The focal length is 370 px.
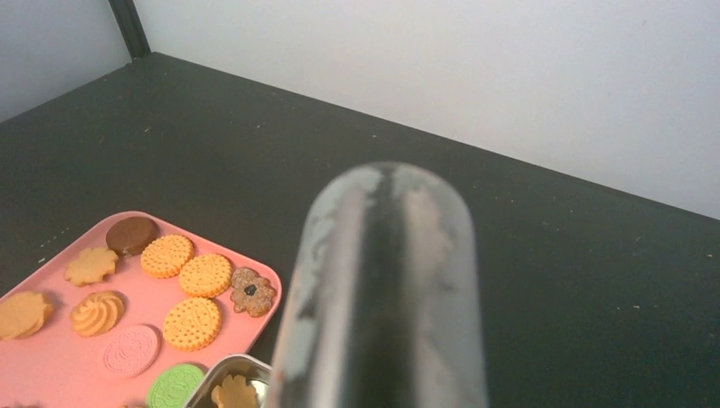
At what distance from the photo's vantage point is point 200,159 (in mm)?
479

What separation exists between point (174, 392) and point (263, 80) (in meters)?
0.518

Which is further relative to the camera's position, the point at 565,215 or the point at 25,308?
the point at 565,215

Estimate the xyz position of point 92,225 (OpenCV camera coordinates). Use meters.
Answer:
(-0.286, 0.022, 0.395)

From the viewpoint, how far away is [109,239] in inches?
14.18

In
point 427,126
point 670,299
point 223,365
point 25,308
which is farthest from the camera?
point 427,126

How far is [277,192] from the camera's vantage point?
0.442 meters

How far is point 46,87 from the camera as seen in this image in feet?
1.968

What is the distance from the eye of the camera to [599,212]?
0.440 m

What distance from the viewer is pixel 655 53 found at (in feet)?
1.255

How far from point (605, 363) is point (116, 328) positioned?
1.384ft

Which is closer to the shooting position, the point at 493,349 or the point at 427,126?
the point at 493,349

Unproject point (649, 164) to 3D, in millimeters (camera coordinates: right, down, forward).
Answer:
(365, -51, 452)

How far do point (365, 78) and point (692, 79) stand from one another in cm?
38.4

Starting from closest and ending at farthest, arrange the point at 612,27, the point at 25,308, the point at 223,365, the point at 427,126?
the point at 223,365, the point at 25,308, the point at 612,27, the point at 427,126

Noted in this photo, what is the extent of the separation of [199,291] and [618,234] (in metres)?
0.452

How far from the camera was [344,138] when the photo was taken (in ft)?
1.718

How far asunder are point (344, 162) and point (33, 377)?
36.5 centimetres

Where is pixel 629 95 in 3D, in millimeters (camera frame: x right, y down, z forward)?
(313, -125, 416)

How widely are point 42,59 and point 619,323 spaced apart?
859mm

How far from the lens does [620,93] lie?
1.374 ft

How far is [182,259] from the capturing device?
35.4cm

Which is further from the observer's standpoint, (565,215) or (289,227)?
(565,215)
